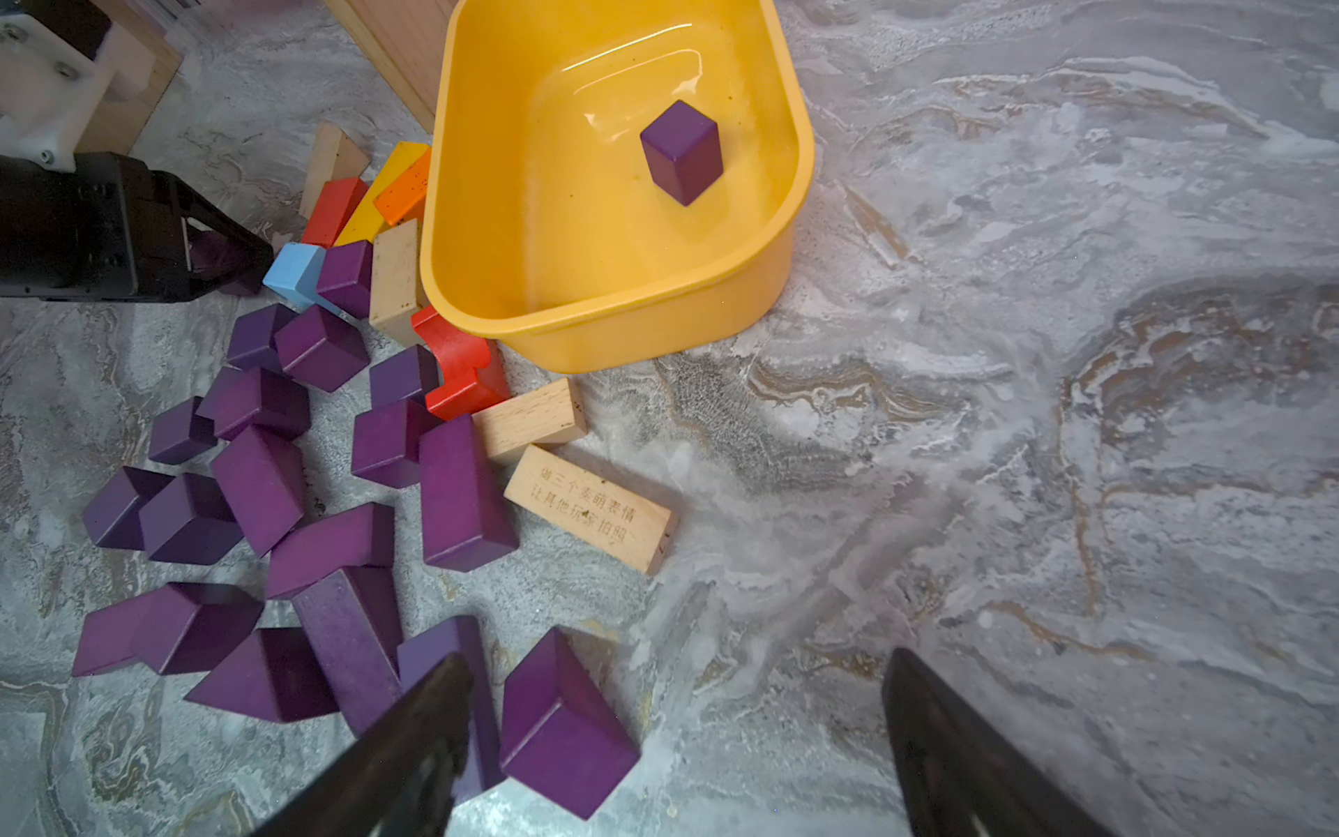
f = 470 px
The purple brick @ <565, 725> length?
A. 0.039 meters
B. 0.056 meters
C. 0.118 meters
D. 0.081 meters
B.
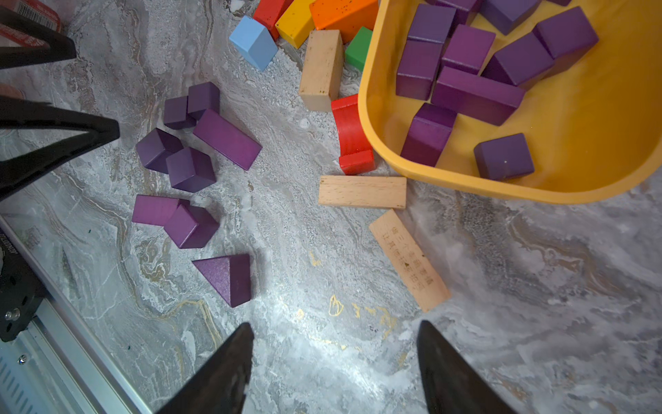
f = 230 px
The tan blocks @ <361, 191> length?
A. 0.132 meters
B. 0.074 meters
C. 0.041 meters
B.
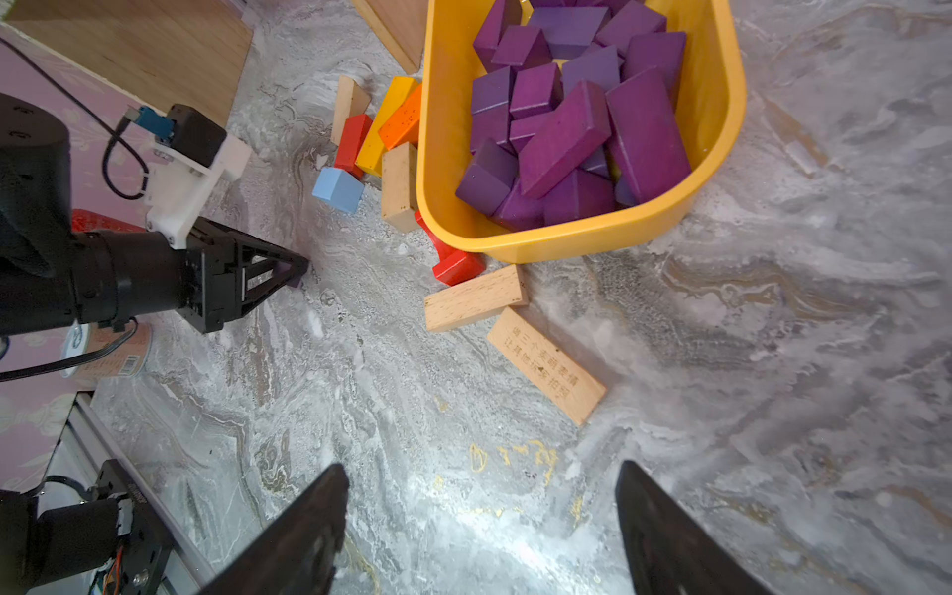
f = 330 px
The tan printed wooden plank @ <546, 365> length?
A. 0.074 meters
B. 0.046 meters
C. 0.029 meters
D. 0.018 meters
A.
